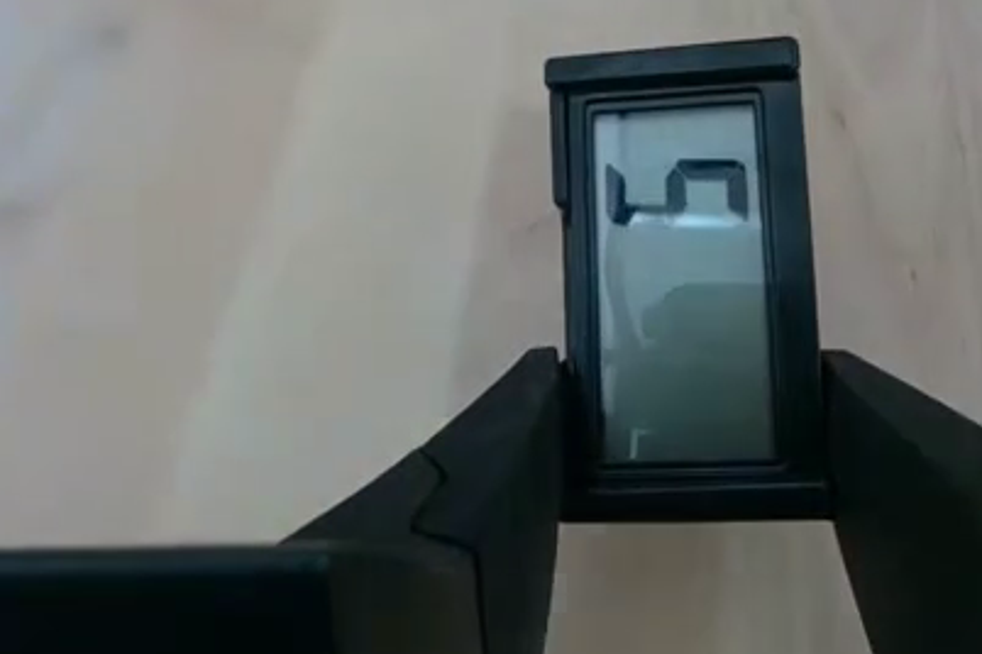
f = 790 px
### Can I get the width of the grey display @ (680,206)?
0.021 m

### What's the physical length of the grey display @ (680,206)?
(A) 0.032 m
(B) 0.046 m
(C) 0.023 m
(B) 0.046 m

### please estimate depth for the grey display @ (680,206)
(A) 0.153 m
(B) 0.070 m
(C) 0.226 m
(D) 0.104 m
(D) 0.104 m

